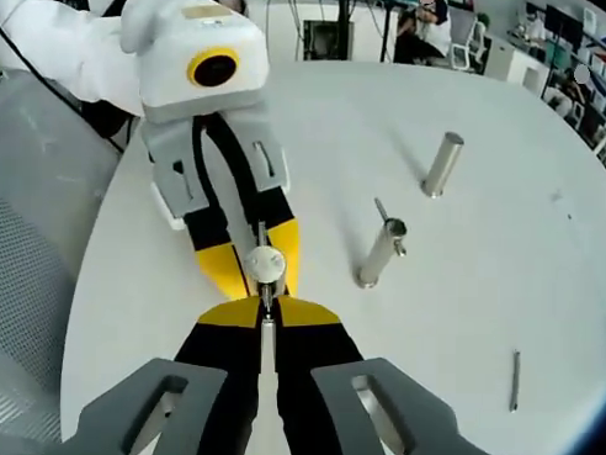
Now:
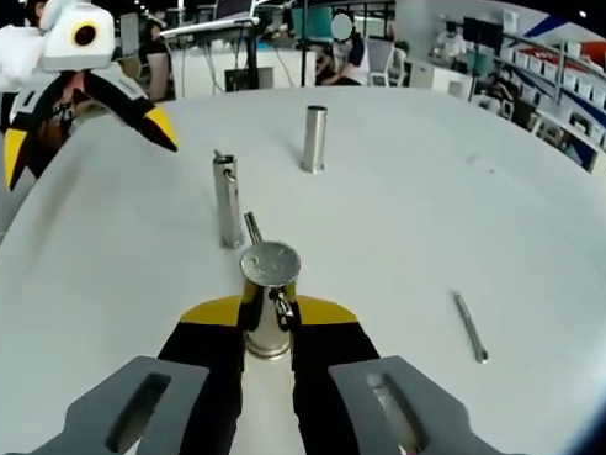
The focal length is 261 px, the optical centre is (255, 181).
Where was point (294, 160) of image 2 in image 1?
[415, 177]
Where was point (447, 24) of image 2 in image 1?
[528, 5]
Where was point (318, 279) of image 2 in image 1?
[429, 326]
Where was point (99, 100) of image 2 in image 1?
moved
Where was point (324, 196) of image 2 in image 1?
[441, 230]
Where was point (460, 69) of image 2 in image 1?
[538, 57]
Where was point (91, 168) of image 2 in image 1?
hidden
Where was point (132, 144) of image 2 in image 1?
hidden
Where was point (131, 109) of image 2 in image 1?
moved
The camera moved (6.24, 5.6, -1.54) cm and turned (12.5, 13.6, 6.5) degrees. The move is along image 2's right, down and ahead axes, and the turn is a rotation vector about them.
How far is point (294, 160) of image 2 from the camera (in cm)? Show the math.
Match in image 1: (415, 177)
Lens distortion: too large to triangulate
Depth by eye ≈ 27.7 cm
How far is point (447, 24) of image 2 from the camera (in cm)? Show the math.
Match in image 1: (528, 5)
Lens distortion: too large to triangulate
Depth by eye ≈ 310.0 cm
